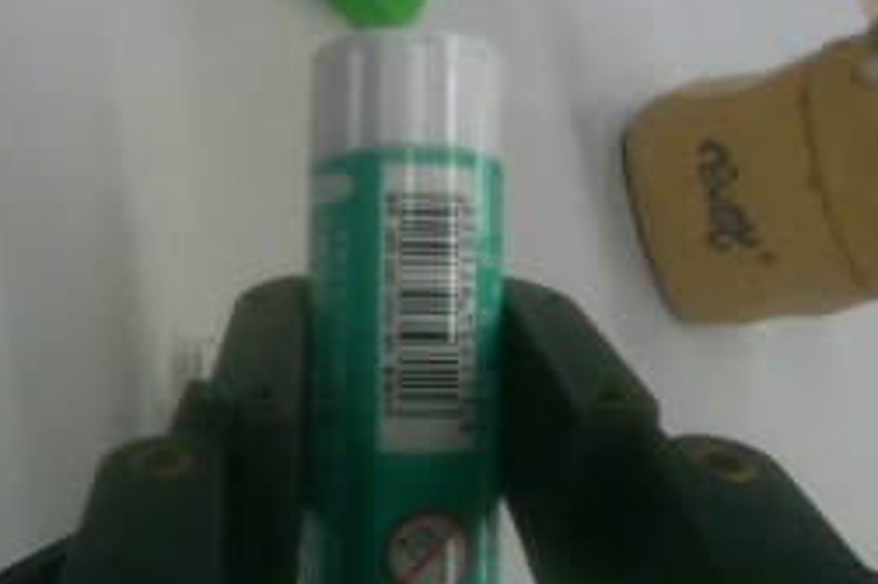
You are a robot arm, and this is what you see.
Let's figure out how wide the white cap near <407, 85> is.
12 mm
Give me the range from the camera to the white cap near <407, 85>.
78 mm
